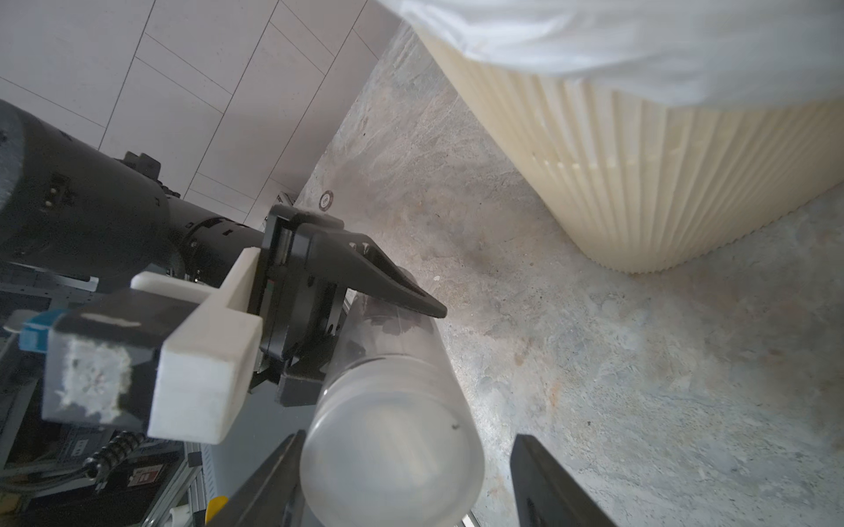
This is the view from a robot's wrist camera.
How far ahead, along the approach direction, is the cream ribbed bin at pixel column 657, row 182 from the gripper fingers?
5.8 cm
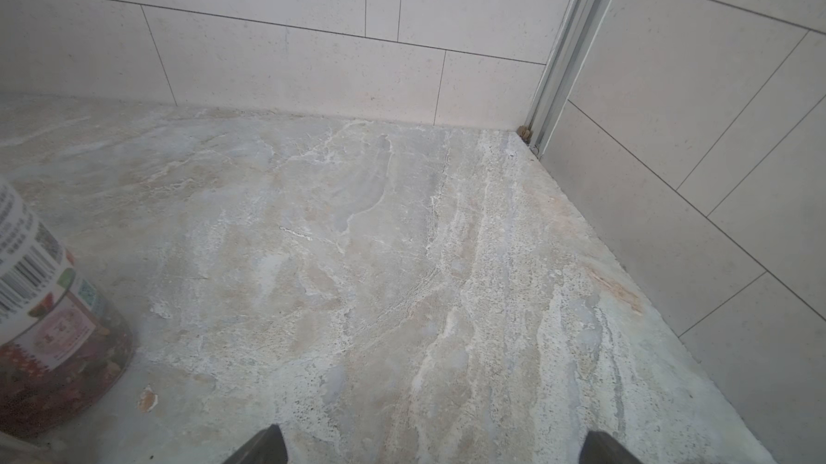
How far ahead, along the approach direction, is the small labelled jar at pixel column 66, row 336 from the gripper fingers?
3.8 cm
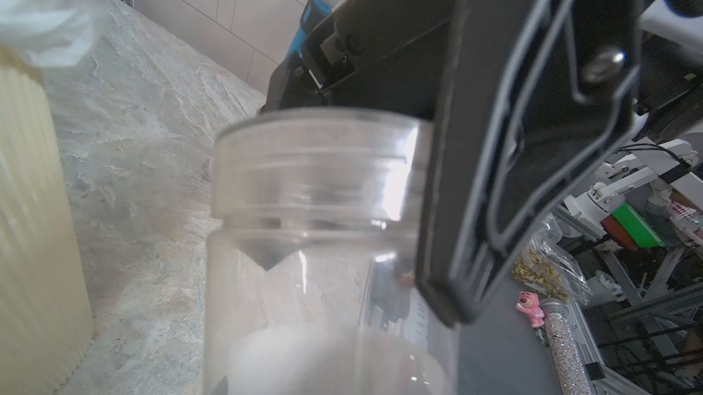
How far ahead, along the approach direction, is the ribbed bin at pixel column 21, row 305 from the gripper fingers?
5.1 cm
